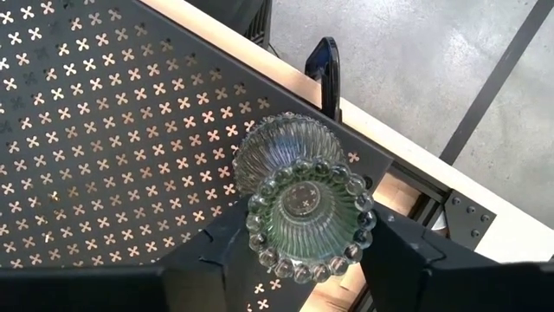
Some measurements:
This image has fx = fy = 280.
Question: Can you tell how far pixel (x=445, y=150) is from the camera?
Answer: around 111.4 cm

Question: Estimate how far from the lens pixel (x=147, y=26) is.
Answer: around 15.8 cm

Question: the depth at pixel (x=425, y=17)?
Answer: around 106.5 cm

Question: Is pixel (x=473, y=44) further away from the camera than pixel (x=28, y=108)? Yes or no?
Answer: yes

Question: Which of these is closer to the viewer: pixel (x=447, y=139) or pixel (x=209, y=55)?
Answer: pixel (x=209, y=55)

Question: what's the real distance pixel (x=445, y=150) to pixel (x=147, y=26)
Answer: around 120.1 cm

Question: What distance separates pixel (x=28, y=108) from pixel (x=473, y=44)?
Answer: around 135.1 cm

